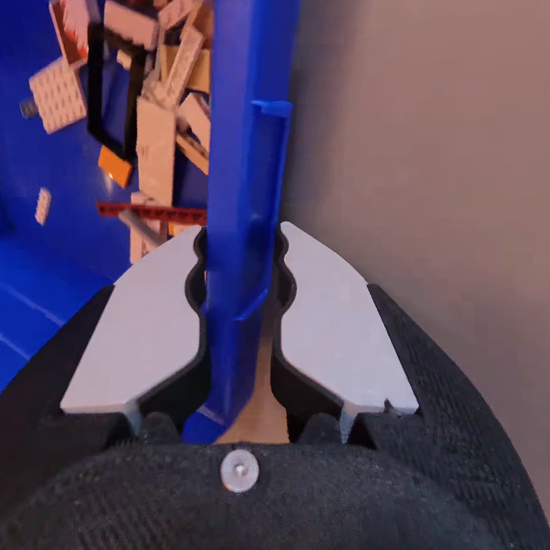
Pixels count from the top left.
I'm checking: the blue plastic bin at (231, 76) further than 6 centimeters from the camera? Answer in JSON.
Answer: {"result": true}
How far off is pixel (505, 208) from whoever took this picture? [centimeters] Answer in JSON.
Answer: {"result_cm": 11.8}
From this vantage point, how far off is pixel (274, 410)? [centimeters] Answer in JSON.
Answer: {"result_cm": 21.3}
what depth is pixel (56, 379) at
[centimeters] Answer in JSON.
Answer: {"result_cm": 6.4}
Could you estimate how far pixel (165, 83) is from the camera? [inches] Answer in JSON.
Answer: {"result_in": 5.6}
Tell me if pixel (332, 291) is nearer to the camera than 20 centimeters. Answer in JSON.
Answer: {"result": true}
